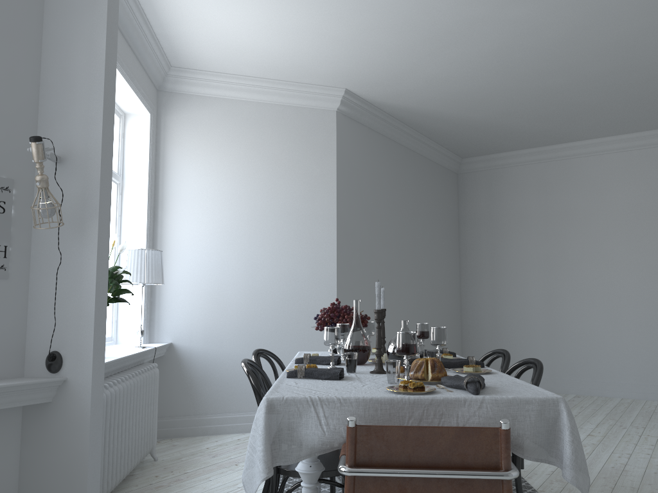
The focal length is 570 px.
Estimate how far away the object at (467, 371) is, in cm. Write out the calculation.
Opposite edges: (450, 369), (492, 371)
Real size ≈ 20.3 cm
Apparent size = √((492 - 450)² + (371 - 369)²) = 42 px
Distance = focal length · real size / apparent size = 570 · 20.3 / 42 = 275.5 cm
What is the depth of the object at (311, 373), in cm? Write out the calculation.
Opposite edges: (287, 371), (343, 374)
Real size ≈ 24.8 cm
Apparent size = √((343 - 287)² + (374 - 371)²) = 56 px
Distance = focal length · real size / apparent size = 570 · 24.8 / 56 = 252.4 cm
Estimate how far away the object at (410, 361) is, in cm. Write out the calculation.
Opposite edges: (407, 355), (407, 373)
Real size ≈ 8.3 cm
Apparent size = 373 - 355 = 18 px
Distance = focal length · real size / apparent size = 570 · 8.3 / 18 = 262.8 cm
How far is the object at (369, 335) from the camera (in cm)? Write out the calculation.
Opposite edges: (369, 321), (371, 351)
Real size ≈ 19.2 cm
Apparent size = √((371 - 369)² + (351 - 321)²) = 30 px
Distance = focal length · real size / apparent size = 570 · 19.2 / 30 = 364.8 cm
